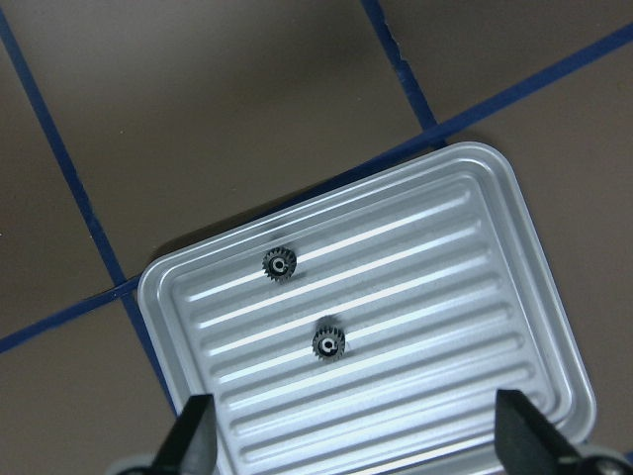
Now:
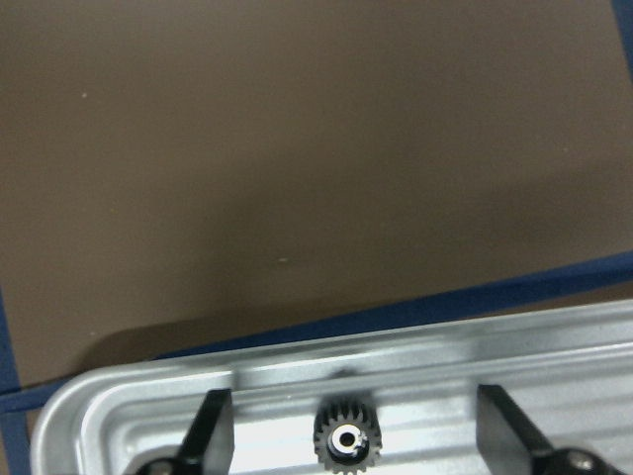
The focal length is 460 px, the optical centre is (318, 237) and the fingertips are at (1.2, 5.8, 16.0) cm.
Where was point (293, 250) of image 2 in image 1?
[237, 183]
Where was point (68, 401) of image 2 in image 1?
[150, 275]
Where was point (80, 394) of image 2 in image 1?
[155, 271]
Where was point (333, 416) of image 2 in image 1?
[272, 257]
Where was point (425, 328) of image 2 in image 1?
[307, 201]
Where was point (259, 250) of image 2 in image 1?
[222, 187]
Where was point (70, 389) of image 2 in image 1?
[150, 269]
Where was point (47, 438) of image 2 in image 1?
[144, 295]
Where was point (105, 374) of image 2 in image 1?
[164, 259]
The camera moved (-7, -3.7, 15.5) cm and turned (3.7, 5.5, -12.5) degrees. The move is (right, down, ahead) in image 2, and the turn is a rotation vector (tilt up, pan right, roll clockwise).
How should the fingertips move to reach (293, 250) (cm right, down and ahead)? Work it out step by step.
Same point in image 1: (237, 183)
Lens distortion: small
Corrected for the turn = (237, 183) rotated by (-3.7, -5.5, 12.5) degrees = (202, 191)
Shift in x = 202 − 293 = -91 px
Pixels from centre = 202 − 318 = -116 px
Depth = (focal length × move right − pixels from centre × move ahead) ÷ shift = (460 × (-7) − (-116) × 15.5) ÷ (-91) = (-3220 − (-1798)) ÷ (-91) = -1422 ÷ (-91) = 15.6 cm
Right of the camera = (x − centre x) × depth ÷ focal length = (293 − 318) × 15.6 ÷ 460 = -0.8 cm
Down from the camera = (y − centre y) × depth ÷ focal length = (250 − 237) × 15.6 ÷ 460 = 0.4 cm
From the fingertips = (right, down, depth) − fingertips = (-0.8, 0.4, 15.6) − (1.2, 5.8, 16.0) = (-2.0, -5.4, -0.4) cm
If I closed now, would that point be between the fingertips? no
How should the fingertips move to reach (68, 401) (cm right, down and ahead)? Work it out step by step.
Same point in image 1: (150, 275)
Lens distortion: small
Corrected for the turn = (150, 275) rotated by (-3.7, -5.5, 12.5) degrees = (89, 263)
Shift in y = 263 − 401 = -138 px
Pixels from centre = 263 − 237 = 26 px
Depth = (focal length × move down − pixels from centre × move ahead) ÷ shift = (460 × (-3.7) − 26 × 15.5) ÷ (-138) = (-1702 − 403) ÷ (-138) = -2105 ÷ (-138) = 15.3 cm
Right of the camera = (x − centre x) × depth ÷ focal length = (68 − 318) × 15.3 ÷ 460 = -8.3 cm
Down from the camera = (y − centre y) × depth ÷ focal length = (401 − 237) × 15.3 ÷ 460 = 5.5 cm
From the fingertips = (right, down, depth) − fingertips = (-8.3, 5.5, 15.3) − (1.2, 5.8, 16.0) = (-9.5, -0.3, -0.7) cm
If I closed now, would that point be between the fingertips? no
